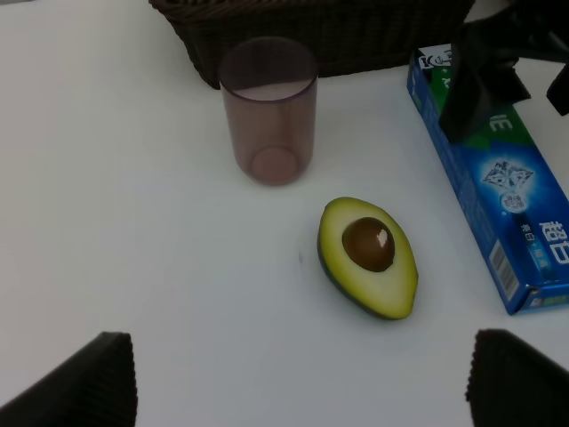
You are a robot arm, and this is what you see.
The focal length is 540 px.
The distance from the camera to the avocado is 36 centimetres.
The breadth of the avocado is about 9 centimetres.
